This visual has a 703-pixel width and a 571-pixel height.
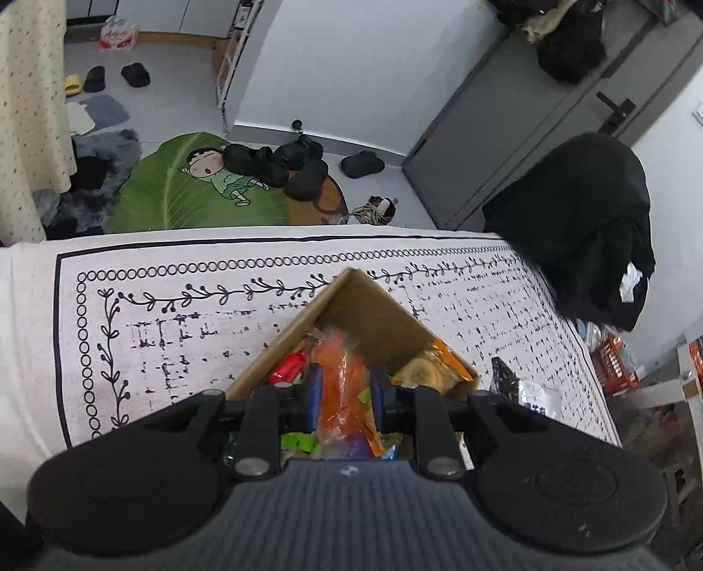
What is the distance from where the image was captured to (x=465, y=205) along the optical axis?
128.5cm

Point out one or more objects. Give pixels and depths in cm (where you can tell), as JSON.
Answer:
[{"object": "white black-patterned bed cover", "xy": [175, 316], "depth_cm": 26.1}, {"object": "open brown cardboard box", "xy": [374, 307], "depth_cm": 27.3}, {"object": "dark foil packet", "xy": [503, 375]}, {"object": "crinkly orange transparent snack packet", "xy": [342, 382]}]

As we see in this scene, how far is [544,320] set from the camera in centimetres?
52.7

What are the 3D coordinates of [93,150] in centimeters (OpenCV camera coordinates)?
(-83.2, -46.5, 75.0)

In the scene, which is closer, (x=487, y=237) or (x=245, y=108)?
(x=487, y=237)

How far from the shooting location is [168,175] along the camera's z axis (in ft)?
2.837

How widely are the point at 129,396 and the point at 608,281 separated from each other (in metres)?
0.826

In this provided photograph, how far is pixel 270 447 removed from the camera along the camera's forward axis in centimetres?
6.7

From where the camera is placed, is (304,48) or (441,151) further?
(441,151)

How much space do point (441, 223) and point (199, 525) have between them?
4.817 feet

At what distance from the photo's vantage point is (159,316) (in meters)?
0.253

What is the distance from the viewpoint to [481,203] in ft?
3.994

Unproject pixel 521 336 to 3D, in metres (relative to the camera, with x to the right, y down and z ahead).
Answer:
(0.277, 0.070, 0.468)

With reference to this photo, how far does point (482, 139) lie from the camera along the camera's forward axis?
1.176 meters

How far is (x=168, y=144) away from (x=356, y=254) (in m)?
0.952

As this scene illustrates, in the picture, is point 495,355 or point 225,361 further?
point 495,355

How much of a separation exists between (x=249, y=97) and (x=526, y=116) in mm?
1043

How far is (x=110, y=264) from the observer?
0.244 m
